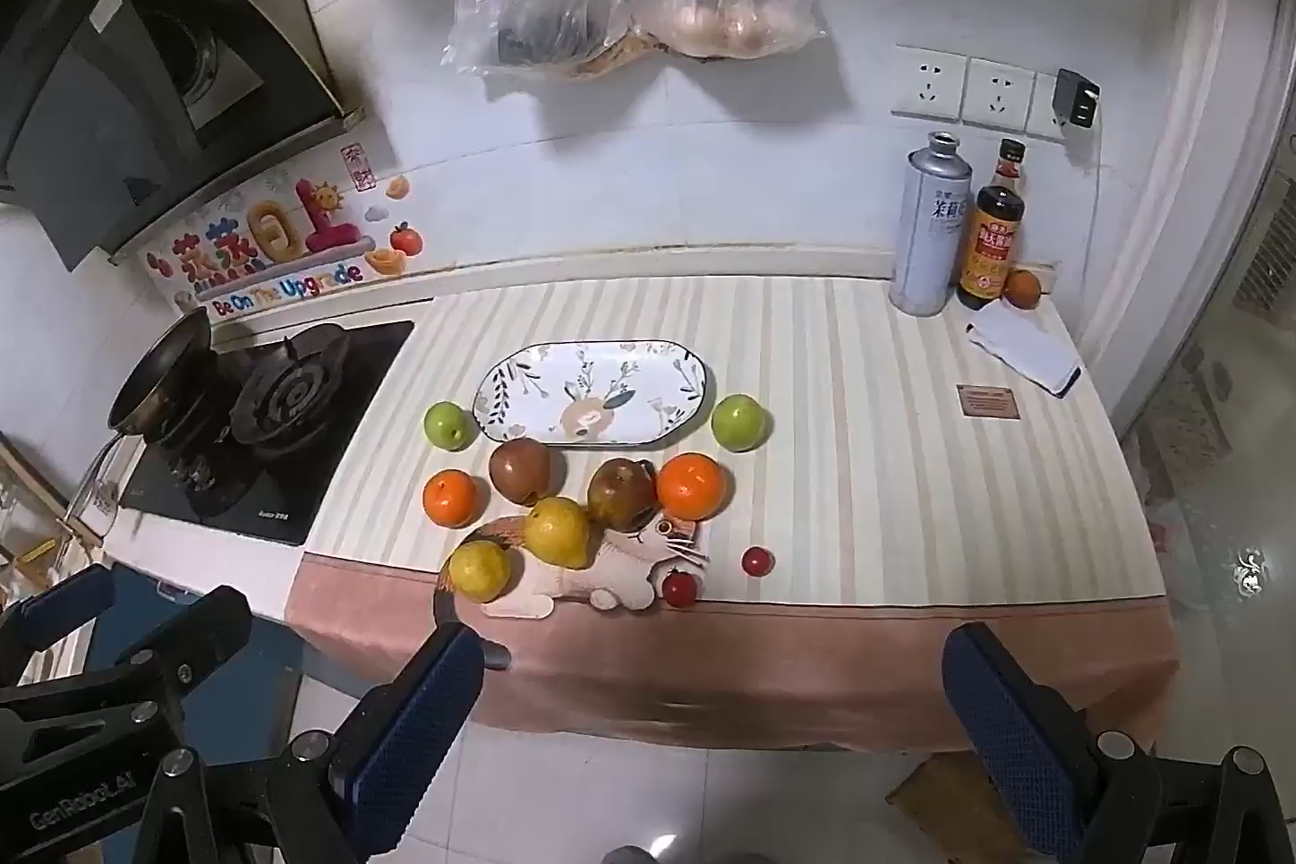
Along a one-metre shelf, which could you line up more of, end to end: the floral plate at x=579, y=390 or the orange at x=688, y=483? -> the orange
Could a hand that only just wraps around the floral plate at x=579, y=390 manage to wrap around the orange at x=688, y=483? -> yes
